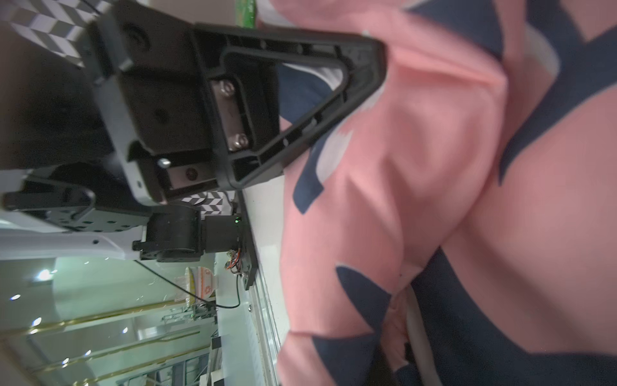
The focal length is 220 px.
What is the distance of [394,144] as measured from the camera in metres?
0.059

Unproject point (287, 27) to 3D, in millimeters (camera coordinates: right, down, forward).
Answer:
(-10, -62, 84)

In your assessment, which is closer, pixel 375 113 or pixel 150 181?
pixel 375 113

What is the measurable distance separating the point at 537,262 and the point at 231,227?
39.9cm

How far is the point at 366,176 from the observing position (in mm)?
62

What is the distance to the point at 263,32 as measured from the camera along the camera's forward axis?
83 millimetres

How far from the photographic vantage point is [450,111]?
54 mm

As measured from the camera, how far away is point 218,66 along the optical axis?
9.8cm

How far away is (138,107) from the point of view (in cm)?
8.9

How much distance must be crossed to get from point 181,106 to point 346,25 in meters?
0.077

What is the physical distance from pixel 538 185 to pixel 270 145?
0.086 metres

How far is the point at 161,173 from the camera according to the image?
10.1 centimetres

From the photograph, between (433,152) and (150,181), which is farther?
(150,181)

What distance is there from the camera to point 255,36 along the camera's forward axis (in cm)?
8.5

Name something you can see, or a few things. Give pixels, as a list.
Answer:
- fabric [434, 167]

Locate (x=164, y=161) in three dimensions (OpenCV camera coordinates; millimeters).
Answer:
(-69, -16, 100)

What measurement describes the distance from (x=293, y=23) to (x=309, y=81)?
2.1 centimetres

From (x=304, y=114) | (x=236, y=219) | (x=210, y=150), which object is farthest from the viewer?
(x=236, y=219)
